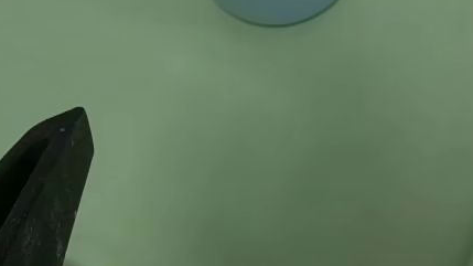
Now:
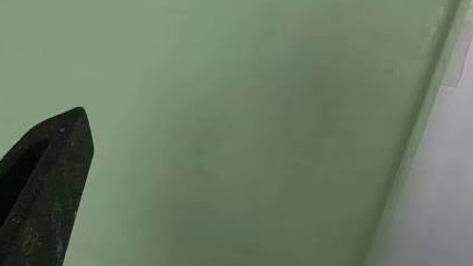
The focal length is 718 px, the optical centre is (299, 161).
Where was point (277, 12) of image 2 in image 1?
[371, 92]
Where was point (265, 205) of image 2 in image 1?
out of view
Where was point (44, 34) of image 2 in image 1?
[156, 91]
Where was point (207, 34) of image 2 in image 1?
[306, 106]
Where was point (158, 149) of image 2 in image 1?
[255, 207]
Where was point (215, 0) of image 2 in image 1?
[315, 75]
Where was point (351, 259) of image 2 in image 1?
out of view
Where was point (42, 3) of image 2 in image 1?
[156, 62]
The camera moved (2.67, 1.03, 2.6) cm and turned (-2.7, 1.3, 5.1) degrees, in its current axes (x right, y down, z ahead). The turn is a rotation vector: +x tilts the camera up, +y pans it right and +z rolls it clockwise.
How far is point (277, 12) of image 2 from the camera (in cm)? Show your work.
Same point in image 1: (371, 92)
Lens distortion: small
Corrected for the turn = (371, 92) rotated by (2.7, -1.3, -5.1) degrees = (347, 52)
Shift in x = 347 - 277 = 70 px
Pixels from centre = 347 - 299 = 48 px
Depth = (focal length * move right - pixels from centre * move ahead) / shift = (718 * 2.67 - 48 * 2.6) / 70 = (1917.06 - 124.8) / 70 = 1792.26 / 70 = 25.6 cm
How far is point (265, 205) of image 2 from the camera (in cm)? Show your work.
Same point in image 1: out of view, so can't triangulate
Estimated depth: about 23.5 cm
